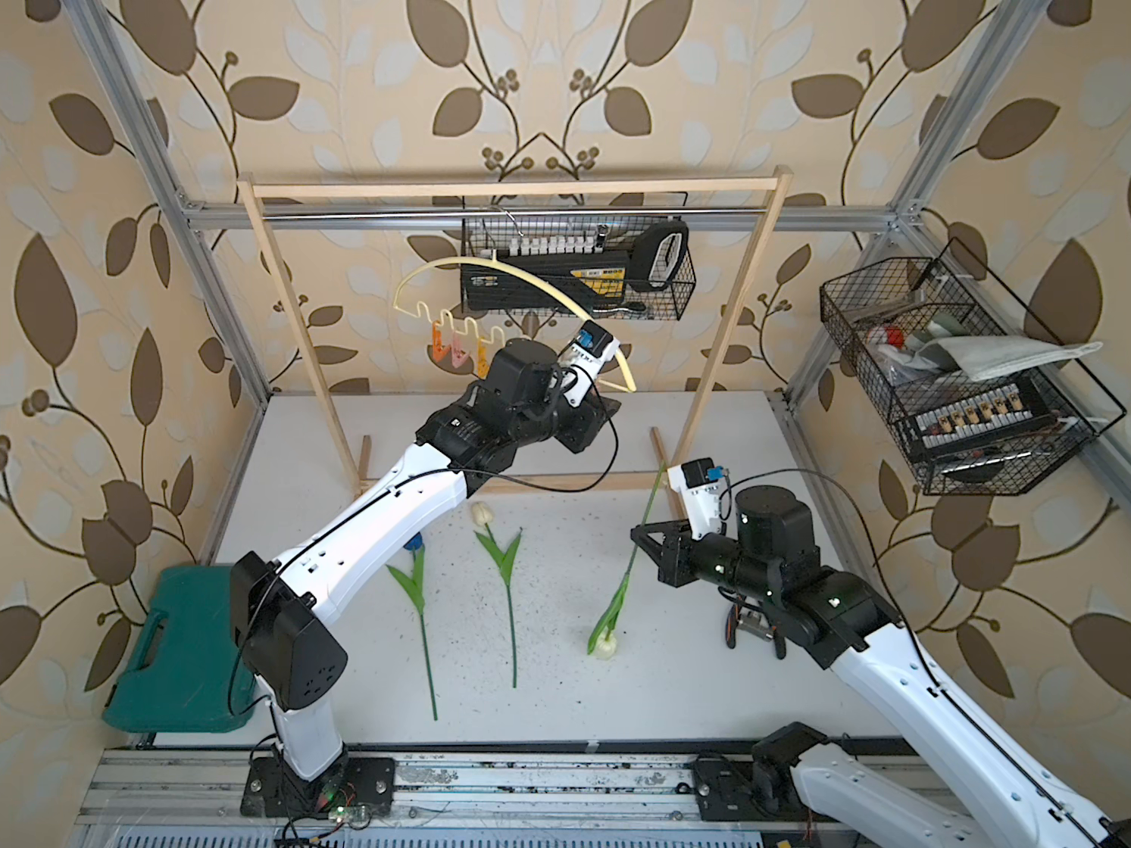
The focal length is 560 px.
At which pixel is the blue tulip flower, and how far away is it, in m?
(416, 586), 0.933 m
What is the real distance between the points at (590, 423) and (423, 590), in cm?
46.5
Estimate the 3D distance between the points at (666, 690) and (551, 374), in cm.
55.6
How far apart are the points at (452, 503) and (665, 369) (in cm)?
83.0
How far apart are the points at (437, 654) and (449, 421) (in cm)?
47.8
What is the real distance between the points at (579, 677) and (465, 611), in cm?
20.9
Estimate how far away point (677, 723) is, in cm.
81.4
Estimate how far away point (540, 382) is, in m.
0.562
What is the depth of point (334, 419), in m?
0.896
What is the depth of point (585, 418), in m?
0.645
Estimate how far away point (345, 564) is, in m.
0.467
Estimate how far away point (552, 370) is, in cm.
56.4
